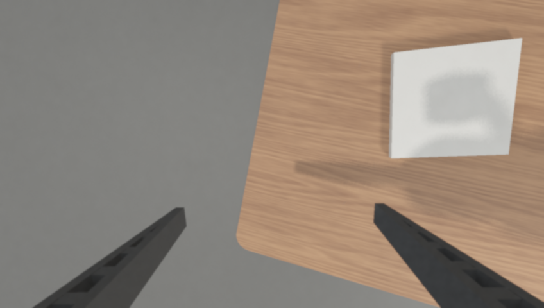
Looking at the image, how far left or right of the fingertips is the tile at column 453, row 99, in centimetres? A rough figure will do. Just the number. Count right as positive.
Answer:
+14
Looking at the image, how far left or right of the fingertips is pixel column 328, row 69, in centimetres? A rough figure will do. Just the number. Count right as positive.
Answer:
+5
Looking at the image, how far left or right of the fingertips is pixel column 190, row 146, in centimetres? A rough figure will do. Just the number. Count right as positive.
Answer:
-9
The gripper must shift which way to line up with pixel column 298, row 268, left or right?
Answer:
right
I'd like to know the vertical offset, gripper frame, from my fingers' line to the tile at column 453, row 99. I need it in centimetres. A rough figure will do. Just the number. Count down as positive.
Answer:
-6
